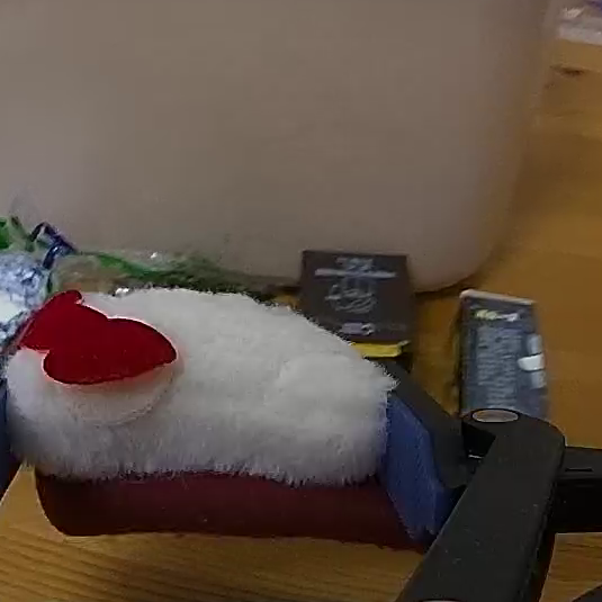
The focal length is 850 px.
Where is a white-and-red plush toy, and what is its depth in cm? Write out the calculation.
Position in the image: (135, 384)
Edge pixels: (7, 382), (389, 389)
Size in the image = √((389 − 7)² + (389 − 382)²) = 382 px
Physical size ≈ 5.8 cm
Distance from the camera = focal length × physical size ÷ size in the image = 850 × 5.8 ÷ 382 = 12.9 cm
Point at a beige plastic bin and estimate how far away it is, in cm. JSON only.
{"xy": [253, 38], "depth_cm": 20.8}
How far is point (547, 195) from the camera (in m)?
0.318
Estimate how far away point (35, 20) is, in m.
0.213
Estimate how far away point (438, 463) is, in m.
0.098
